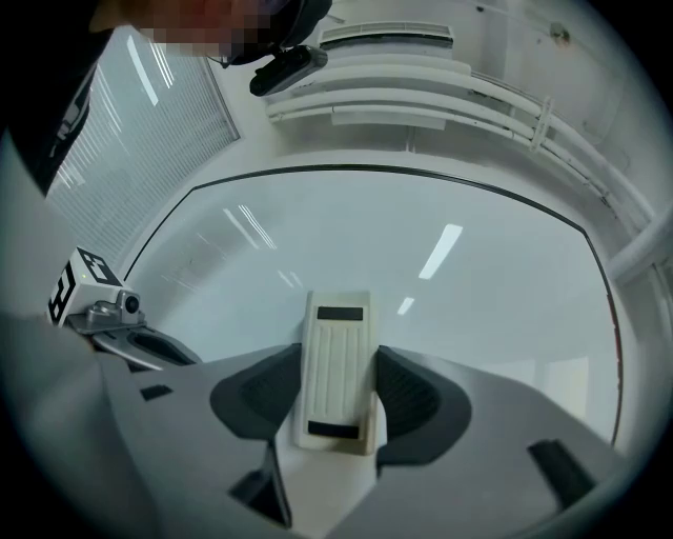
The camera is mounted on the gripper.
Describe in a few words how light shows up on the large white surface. Bright, streaky reflections
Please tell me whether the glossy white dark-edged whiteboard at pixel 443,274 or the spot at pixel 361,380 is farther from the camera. I think the glossy white dark-edged whiteboard at pixel 443,274.
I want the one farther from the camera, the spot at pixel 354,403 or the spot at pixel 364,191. My answer is the spot at pixel 364,191.
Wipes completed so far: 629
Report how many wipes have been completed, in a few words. 629 wipes
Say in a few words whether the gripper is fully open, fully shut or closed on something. Closed on an object
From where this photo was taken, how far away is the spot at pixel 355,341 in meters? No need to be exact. 0.10 m from the camera.
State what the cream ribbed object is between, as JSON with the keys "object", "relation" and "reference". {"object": "cream ribbed object", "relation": "between", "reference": "black gripper fingertips"}
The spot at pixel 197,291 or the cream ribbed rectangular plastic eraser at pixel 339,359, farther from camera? The spot at pixel 197,291, by depth.
